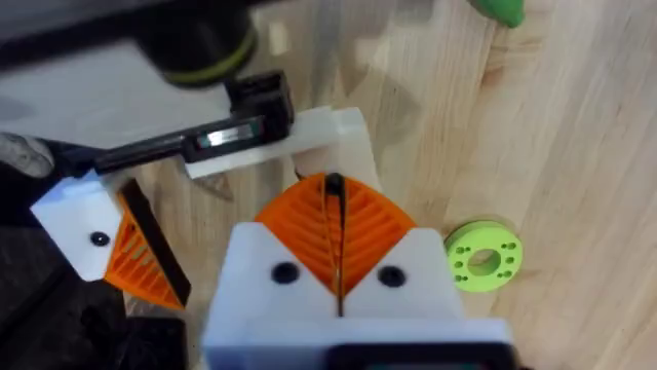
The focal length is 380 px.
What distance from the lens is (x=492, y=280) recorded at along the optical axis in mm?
427

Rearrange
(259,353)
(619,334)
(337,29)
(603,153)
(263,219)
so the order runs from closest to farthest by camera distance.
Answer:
1. (259,353)
2. (263,219)
3. (337,29)
4. (603,153)
5. (619,334)

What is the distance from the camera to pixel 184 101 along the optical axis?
5.06 inches

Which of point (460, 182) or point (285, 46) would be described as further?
point (460, 182)

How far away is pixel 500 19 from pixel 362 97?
0.131 m

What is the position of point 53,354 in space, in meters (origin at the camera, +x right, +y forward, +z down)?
(-1.072, 1.439, 0.671)

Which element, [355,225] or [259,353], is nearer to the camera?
[259,353]

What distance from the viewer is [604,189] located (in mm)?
407

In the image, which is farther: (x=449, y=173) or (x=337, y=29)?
(x=449, y=173)

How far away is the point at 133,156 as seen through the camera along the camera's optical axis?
16.8cm

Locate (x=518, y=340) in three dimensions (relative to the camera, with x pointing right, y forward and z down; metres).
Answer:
(0.248, 0.500, 0.215)

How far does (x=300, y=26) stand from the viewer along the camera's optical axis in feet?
1.067

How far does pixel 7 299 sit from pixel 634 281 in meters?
2.081

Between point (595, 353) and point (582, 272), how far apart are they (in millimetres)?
152

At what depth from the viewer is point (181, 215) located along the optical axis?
0.399m

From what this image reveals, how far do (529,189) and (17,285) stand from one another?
1.927 metres

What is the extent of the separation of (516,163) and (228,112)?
0.329 m

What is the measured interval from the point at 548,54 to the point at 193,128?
33.0cm

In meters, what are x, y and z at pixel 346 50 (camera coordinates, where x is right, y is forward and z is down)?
(0.012, 0.336, -0.115)

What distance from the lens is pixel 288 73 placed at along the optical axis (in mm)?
342

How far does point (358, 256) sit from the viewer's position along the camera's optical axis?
15.4 cm

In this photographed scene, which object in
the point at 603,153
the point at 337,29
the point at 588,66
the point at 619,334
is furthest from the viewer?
the point at 619,334

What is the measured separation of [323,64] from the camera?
340 mm
